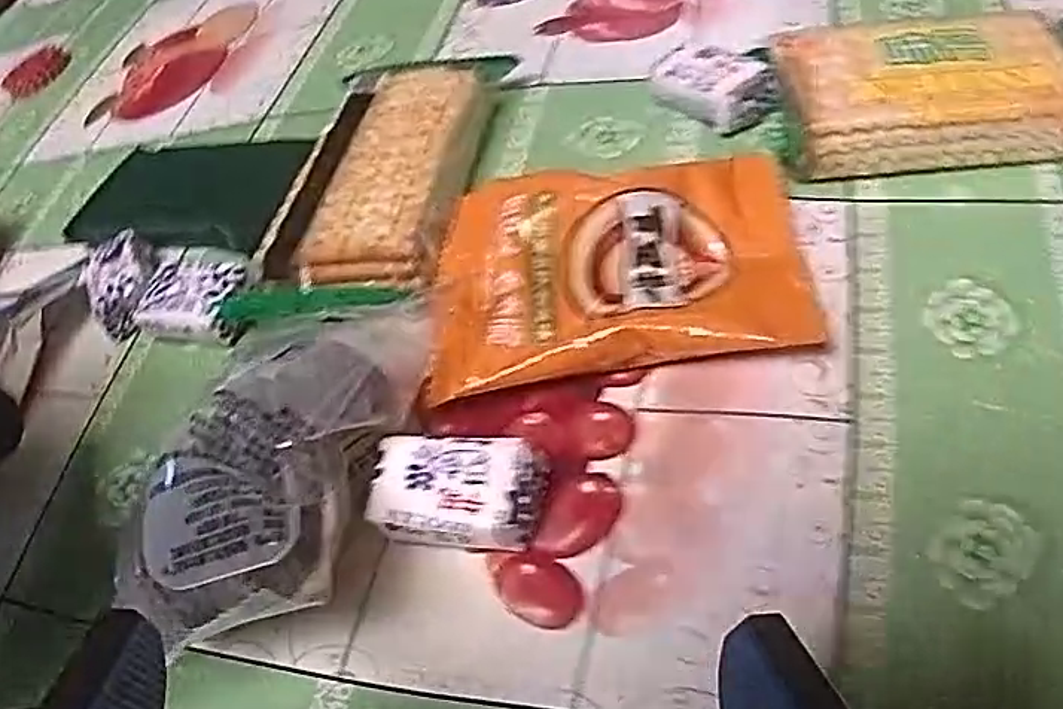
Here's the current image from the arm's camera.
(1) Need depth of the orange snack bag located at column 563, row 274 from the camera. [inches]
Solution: The camera is 8.1 in from the orange snack bag located at column 563, row 274.
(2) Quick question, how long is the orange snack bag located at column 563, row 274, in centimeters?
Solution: That's around 8.6 cm.
